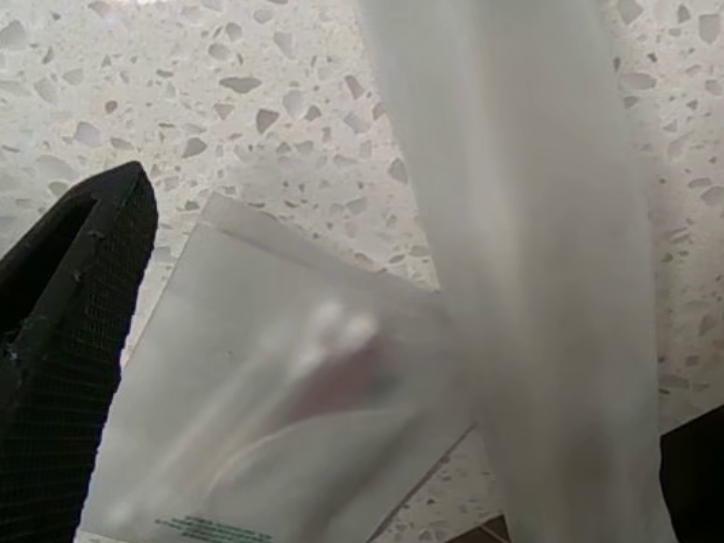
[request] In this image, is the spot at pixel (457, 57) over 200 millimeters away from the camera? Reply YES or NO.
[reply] NO
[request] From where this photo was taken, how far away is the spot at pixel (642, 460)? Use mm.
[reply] 177 millimeters
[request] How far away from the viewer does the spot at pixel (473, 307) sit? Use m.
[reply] 0.158 meters
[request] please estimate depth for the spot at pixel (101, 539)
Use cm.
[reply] 23.0 centimeters
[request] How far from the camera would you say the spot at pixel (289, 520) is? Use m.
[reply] 0.201 meters
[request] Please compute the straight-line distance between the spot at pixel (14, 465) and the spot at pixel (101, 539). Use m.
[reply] 0.151 meters
